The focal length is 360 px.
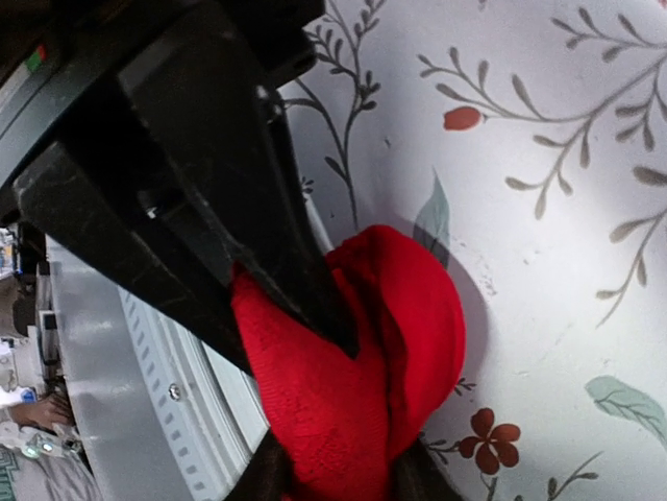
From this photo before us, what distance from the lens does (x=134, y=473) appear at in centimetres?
23.8

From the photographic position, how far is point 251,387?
0.442ft

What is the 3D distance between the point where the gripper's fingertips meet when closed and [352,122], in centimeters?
9.3

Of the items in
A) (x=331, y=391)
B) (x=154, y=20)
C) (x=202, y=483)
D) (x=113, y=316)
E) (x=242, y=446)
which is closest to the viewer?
(x=154, y=20)

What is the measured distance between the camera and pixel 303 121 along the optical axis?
0.394 feet

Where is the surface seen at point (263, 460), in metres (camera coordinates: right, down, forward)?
(-0.015, 0.045, 0.065)

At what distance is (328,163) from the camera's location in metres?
0.11

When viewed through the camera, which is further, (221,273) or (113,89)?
(221,273)

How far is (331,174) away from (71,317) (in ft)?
1.47

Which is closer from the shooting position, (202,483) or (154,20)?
(154,20)

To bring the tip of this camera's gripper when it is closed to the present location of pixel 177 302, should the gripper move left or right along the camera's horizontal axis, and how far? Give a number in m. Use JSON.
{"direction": "left", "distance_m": 0.033}

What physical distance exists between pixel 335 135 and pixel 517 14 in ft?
0.22

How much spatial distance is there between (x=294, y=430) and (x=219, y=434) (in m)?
0.11

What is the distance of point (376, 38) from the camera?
0.334 feet

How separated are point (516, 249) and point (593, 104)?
0.04 metres

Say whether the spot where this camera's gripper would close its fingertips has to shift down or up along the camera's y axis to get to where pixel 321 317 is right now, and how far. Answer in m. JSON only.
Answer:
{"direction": "up", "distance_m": 0.038}

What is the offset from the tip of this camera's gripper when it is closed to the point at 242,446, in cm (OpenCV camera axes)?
(-4.3, 3.6, 4.6)

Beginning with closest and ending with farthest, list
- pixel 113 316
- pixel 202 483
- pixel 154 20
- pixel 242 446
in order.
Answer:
pixel 154 20
pixel 242 446
pixel 202 483
pixel 113 316

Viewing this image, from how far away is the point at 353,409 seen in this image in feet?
0.22

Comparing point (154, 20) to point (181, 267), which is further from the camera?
point (181, 267)

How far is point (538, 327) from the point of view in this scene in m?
0.07

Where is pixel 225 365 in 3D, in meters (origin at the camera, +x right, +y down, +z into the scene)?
(-0.048, 0.051, 0.145)

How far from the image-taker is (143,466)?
221mm

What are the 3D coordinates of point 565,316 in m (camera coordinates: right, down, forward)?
(0.053, 0.016, 0.069)

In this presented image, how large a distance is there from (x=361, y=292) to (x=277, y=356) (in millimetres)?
29

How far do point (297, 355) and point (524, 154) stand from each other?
0.07 metres

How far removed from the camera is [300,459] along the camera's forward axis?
65 millimetres
